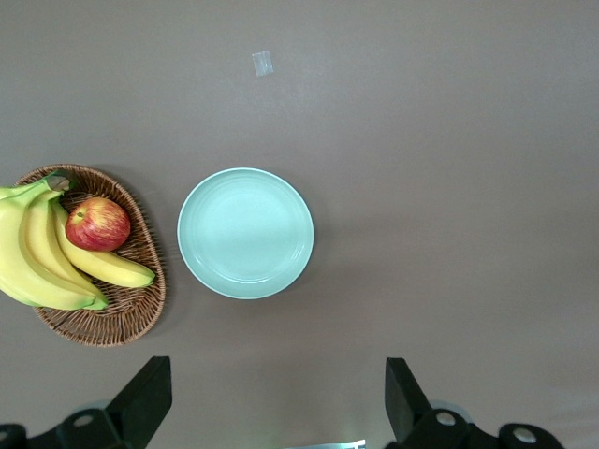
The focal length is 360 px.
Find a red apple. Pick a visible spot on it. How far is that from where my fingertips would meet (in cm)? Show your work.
Where the fingertips would meet: pixel (279, 365), depth ≈ 16.4 cm
Red apple: pixel (98, 224), depth ≈ 46.8 cm
Ahead = object depth − fingertip depth = 46.8 − 16.4 = 30.4 cm
Right of the fingertips ≈ -25.4 cm
Down from the fingertips ≈ -6.7 cm
Distance = √(ahead² + right² + down²) = √(30.4² + (-25.4)² + (-6.7)²) = 40.2 cm
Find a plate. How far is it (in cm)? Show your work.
Location: (244, 226)
Edge pixels: (178, 233), (313, 233)
Span in pixels = 313 − 178 = 135 px
Physical span ≈ 19.7 cm
Depth = focal length × physical span / span in pixels = 360 × 19.7 / 135 = 52.5 cm
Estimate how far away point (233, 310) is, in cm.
58.1
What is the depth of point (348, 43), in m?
0.499
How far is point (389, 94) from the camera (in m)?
0.515
